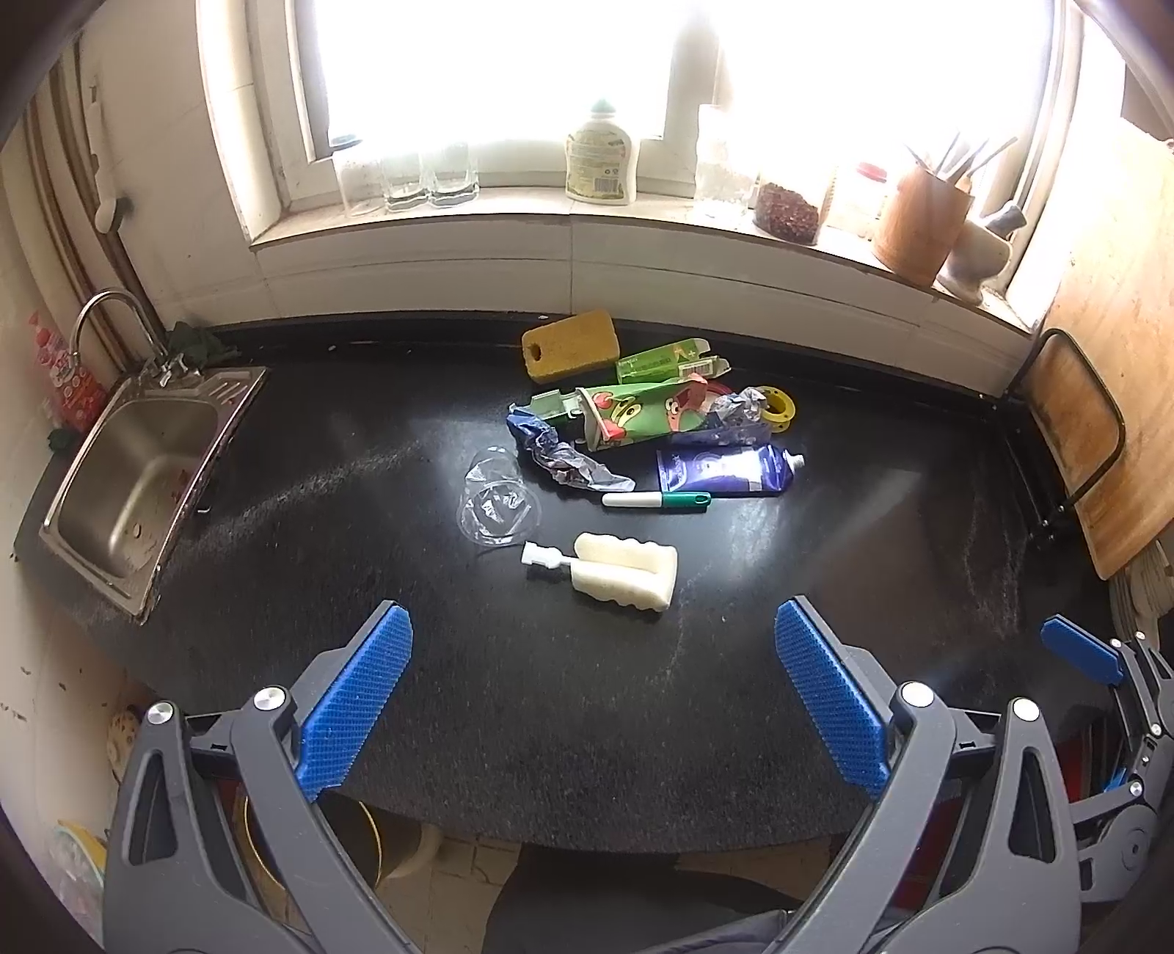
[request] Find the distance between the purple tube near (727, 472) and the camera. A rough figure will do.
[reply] 42 cm
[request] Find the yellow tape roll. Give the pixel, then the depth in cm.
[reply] (776, 408), 48 cm
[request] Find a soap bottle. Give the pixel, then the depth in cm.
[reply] (600, 158), 38 cm
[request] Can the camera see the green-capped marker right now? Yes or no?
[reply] yes
